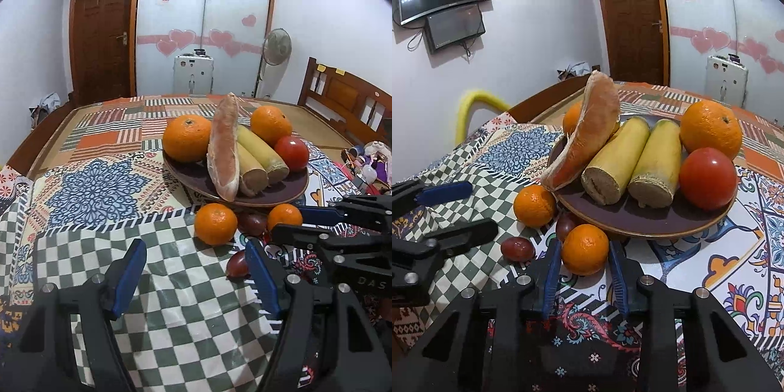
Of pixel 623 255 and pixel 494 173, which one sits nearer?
pixel 623 255

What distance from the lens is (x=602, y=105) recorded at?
13.4cm

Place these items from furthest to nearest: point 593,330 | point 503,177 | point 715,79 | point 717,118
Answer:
point 715,79, point 503,177, point 717,118, point 593,330

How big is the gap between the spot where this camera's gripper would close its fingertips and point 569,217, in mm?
29

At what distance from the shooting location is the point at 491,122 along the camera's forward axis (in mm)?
607

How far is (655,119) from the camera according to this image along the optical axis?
0.230 meters

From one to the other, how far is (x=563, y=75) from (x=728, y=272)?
1979 millimetres

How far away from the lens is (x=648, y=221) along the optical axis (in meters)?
0.131

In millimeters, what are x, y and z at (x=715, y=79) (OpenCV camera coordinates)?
(1043, -951, 1028)

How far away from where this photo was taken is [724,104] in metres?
0.787

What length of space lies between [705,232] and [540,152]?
8.64 inches

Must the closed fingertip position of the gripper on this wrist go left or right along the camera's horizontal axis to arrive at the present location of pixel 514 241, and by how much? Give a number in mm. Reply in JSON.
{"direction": "left", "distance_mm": 54}

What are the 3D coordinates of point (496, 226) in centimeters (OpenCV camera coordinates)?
(-6.0, 2.0, 11.2)

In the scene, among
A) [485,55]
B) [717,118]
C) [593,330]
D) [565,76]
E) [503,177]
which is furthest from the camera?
[565,76]

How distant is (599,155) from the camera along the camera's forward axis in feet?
0.480

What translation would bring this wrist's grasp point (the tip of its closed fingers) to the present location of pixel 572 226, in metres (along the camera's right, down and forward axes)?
(-0.009, -0.016, 0.008)

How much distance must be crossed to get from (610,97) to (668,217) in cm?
10.5

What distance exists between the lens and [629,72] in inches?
86.15

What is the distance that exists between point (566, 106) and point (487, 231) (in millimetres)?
885

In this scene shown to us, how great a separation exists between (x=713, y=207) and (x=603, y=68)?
2.921m

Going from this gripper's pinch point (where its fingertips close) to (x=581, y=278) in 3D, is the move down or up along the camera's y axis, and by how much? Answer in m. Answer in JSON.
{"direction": "down", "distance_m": 0.018}

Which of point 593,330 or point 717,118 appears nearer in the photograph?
point 593,330

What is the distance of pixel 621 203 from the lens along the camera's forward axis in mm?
152

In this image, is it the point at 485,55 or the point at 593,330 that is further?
the point at 485,55

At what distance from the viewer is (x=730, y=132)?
119mm

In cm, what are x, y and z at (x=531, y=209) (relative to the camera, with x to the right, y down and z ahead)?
(-4.5, 1.1, 14.3)

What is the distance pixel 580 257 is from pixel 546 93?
90.5 centimetres
